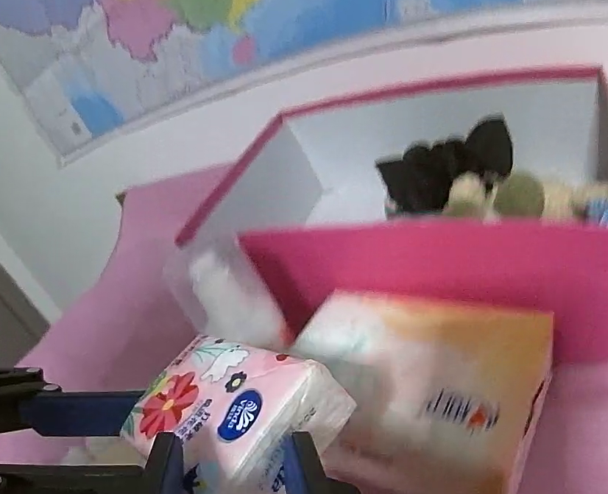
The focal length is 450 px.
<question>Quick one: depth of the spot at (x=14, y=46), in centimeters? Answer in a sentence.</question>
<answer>The spot at (x=14, y=46) has a depth from the camera of 59.0 cm.</answer>
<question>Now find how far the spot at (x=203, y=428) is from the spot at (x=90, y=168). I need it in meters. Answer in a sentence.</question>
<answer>distance from the spot at (x=90, y=168) to the spot at (x=203, y=428) is roughly 0.712 m</answer>
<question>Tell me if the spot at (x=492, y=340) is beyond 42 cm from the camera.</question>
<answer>Nope</answer>
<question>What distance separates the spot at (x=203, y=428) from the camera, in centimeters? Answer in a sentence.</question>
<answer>In camera coordinates, the spot at (x=203, y=428) has a depth of 12.2 cm.</answer>
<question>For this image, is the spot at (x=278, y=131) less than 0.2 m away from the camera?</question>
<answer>Nope</answer>
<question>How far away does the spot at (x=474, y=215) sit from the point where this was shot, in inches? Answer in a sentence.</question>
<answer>The camera is separated from the spot at (x=474, y=215) by 9.8 in.</answer>
